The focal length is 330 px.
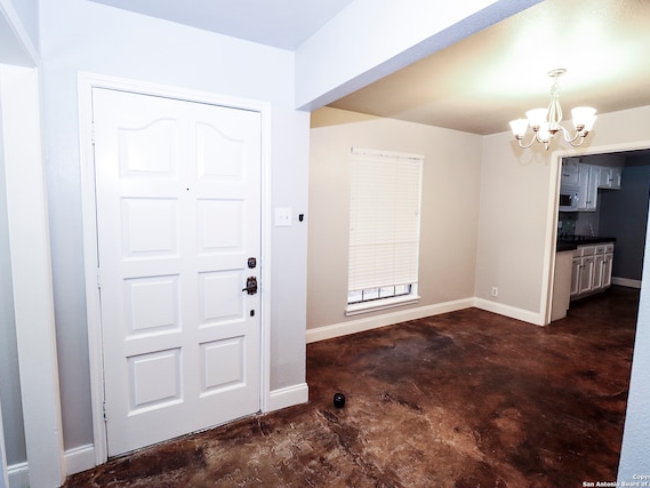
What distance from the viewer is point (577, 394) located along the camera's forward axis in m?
2.71

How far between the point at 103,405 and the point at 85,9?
2.09m

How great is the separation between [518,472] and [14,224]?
2.88 metres

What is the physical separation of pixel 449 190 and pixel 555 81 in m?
1.92

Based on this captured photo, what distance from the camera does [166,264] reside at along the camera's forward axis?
6.32 feet

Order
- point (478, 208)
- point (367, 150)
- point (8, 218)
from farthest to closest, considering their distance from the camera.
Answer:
1. point (478, 208)
2. point (367, 150)
3. point (8, 218)

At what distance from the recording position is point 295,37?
6.62 ft

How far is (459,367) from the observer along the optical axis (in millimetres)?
3147

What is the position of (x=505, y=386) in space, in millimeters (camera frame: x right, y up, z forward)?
(1493, -1185, 2818)

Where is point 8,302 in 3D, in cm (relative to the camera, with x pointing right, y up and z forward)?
(-154, -28, 158)

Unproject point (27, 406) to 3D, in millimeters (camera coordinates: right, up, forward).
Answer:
(-1452, -793, 1588)

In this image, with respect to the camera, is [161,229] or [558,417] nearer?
[161,229]

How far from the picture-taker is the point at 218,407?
218 centimetres

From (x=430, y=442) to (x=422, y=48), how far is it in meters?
2.20

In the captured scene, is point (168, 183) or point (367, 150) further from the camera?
point (367, 150)

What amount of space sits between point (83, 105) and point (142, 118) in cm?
26

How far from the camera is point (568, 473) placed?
1891mm

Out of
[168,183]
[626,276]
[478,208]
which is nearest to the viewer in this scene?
[168,183]

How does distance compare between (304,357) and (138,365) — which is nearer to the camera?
(138,365)

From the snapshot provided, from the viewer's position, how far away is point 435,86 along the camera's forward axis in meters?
2.81

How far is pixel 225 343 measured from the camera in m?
2.17

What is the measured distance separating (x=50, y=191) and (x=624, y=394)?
4.13 meters

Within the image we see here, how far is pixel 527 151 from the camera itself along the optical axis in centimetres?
429
